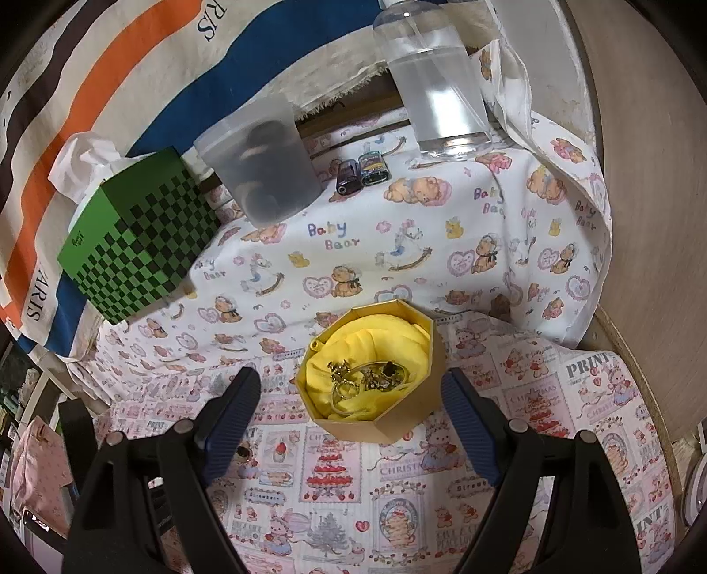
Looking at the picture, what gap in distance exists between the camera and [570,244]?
0.200 metres

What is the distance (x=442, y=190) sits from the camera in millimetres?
179

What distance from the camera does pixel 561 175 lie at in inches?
6.09

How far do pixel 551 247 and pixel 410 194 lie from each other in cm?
15.0

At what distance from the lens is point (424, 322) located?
0.214m

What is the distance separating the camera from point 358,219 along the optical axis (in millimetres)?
198

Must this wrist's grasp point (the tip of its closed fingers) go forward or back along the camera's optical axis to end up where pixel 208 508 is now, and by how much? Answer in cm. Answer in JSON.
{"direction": "back", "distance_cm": 8.9}

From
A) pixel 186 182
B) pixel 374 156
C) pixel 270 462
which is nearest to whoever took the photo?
pixel 270 462

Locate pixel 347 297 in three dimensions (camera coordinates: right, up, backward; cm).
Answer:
(-0.3, 0.0, -25.8)

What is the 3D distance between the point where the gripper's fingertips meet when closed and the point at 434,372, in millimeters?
76

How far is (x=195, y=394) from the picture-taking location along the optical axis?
12.42 inches

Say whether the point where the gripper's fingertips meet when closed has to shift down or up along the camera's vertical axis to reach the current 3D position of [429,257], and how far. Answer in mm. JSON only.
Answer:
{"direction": "up", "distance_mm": 70}

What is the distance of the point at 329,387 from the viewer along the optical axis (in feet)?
0.740

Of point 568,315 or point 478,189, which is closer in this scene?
point 478,189

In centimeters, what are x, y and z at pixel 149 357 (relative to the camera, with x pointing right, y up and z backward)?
(-32.5, -9.6, -33.9)

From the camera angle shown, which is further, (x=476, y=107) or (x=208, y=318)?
(x=208, y=318)

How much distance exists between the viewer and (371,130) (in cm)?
25.3

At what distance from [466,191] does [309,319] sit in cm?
19.1

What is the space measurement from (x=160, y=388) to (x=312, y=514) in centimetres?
35.6

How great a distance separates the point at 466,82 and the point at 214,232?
0.321m

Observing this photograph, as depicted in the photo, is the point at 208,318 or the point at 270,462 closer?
the point at 270,462

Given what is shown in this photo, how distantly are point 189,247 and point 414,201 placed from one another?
234mm

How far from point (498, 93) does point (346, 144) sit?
169mm

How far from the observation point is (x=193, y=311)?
0.270 metres

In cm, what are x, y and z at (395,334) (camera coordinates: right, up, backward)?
(3.8, -3.2, -23.1)

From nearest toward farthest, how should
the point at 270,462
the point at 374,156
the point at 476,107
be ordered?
the point at 476,107, the point at 270,462, the point at 374,156

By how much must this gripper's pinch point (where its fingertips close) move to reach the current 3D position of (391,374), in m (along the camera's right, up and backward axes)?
(0.032, -0.028, -0.090)
